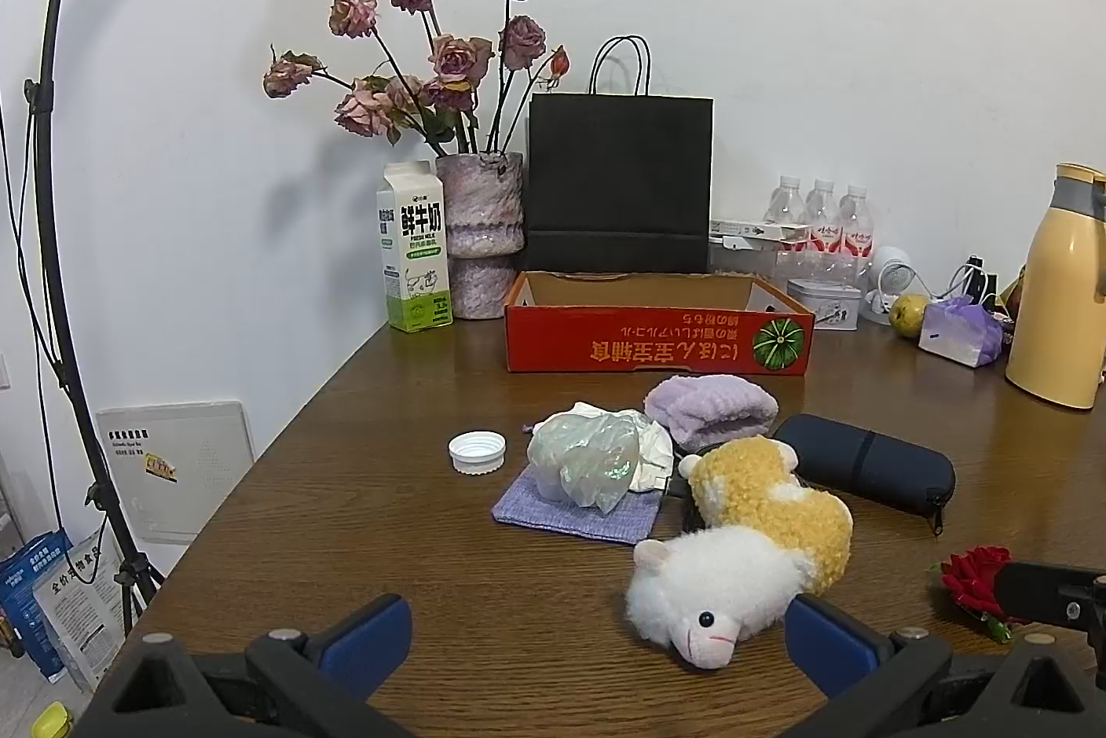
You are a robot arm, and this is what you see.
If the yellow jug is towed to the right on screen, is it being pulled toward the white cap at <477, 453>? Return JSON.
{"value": "no"}
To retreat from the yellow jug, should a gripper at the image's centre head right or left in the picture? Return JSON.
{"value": "left"}
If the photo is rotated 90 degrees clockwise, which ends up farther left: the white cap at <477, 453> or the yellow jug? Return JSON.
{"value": "the white cap"}
